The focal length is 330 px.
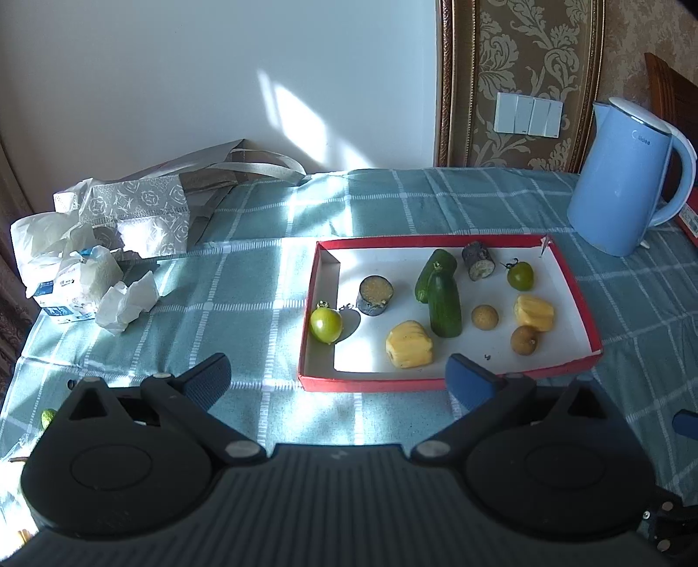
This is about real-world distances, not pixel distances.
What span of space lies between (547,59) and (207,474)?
2.538 feet

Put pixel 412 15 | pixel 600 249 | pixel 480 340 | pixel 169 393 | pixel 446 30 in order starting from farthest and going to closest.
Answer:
pixel 412 15, pixel 446 30, pixel 600 249, pixel 480 340, pixel 169 393

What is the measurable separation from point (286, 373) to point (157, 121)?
67.6 cm

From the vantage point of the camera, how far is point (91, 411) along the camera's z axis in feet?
0.23

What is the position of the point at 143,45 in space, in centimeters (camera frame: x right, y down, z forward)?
(-43.0, -51.1, 48.2)

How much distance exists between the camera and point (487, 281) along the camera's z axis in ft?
1.21

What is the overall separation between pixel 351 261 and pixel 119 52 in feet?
2.36

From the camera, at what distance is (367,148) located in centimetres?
70.9

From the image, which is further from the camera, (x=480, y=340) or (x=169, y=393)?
(x=480, y=340)

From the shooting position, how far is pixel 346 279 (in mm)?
394

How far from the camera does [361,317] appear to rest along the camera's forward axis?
35.3 cm

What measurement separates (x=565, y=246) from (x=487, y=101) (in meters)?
0.33

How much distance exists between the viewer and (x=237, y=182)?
60.2 centimetres

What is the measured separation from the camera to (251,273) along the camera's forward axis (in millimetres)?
417

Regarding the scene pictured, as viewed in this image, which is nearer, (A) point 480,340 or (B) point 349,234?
(A) point 480,340

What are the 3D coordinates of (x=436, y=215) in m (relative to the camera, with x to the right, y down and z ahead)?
(0.148, -0.092, 0.471)

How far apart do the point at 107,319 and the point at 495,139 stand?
2.483 feet

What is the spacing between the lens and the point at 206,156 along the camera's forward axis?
59.7 cm

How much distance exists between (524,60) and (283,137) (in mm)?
555

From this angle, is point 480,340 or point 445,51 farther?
point 445,51

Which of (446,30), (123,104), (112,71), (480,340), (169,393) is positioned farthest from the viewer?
(123,104)

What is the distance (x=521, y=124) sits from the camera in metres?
0.56

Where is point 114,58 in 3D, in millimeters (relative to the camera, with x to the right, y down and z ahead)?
(-519, -505, 487)
